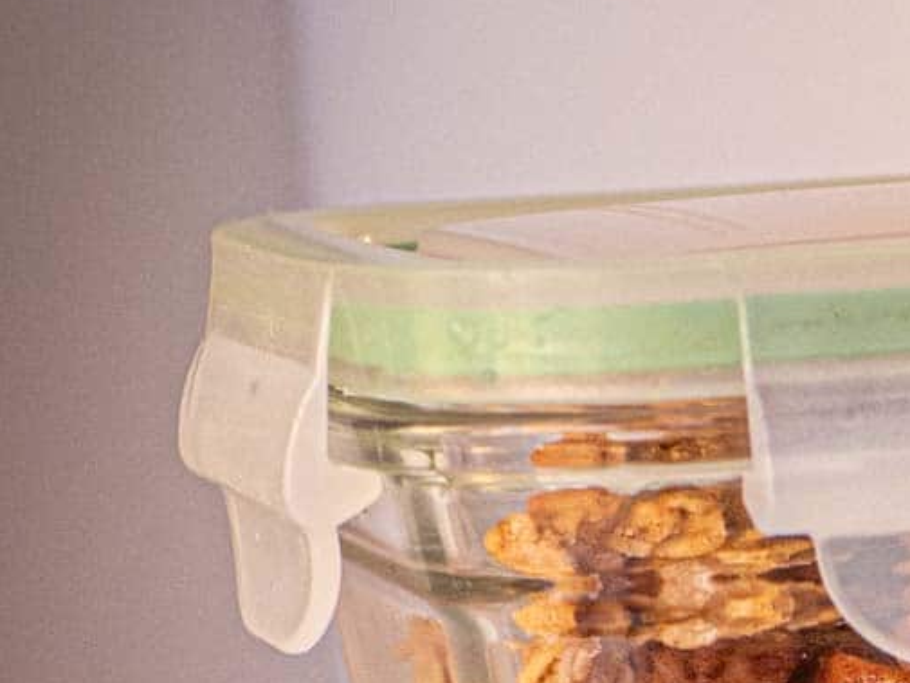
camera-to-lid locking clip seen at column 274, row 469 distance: 436 mm
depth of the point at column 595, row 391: 419 mm
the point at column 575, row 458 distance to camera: 423 mm
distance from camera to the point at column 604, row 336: 418 mm
